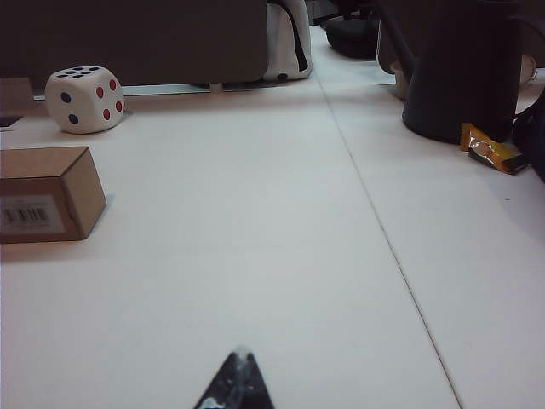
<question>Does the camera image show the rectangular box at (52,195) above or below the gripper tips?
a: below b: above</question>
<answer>b</answer>
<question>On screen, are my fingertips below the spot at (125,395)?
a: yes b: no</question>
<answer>b</answer>
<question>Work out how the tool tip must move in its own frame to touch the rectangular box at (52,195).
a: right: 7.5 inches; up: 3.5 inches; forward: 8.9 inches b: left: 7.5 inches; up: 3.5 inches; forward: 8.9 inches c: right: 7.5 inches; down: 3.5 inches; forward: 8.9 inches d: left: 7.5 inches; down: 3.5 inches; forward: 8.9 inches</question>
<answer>d</answer>
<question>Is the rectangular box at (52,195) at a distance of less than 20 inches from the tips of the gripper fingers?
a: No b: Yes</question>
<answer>b</answer>
